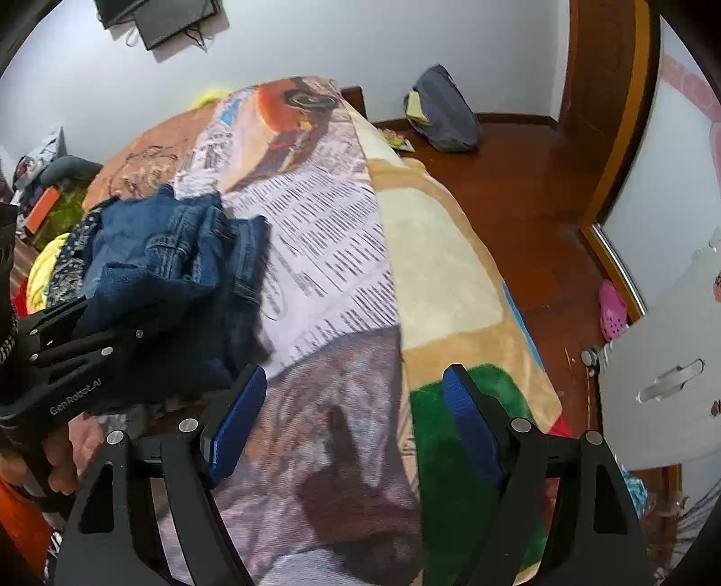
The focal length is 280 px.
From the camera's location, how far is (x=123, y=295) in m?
0.11

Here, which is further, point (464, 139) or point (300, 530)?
point (464, 139)

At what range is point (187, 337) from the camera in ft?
0.52

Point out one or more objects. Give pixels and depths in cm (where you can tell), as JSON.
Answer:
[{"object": "yellow blanket", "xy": [43, 271]}, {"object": "pink shoe", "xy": [613, 311]}, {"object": "dark bag", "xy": [444, 113], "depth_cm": 104.1}]

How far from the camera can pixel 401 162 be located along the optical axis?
1.103 feet

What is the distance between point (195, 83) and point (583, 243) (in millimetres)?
1872

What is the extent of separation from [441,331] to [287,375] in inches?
4.44

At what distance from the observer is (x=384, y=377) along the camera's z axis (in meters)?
0.17

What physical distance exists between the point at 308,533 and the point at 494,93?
1.89m

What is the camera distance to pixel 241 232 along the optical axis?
258 mm

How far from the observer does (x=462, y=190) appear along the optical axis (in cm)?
101.6

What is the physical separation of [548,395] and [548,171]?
53.74 inches

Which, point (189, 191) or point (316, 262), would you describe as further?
point (189, 191)

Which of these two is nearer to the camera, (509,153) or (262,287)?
(262,287)

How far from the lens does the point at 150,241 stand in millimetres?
193

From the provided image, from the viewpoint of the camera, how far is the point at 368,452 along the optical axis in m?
0.15

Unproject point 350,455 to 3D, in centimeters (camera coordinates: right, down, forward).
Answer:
(-0.1, 9.5, 14.8)

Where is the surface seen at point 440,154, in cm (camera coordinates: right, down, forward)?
(42.4, -69.0, 116.5)
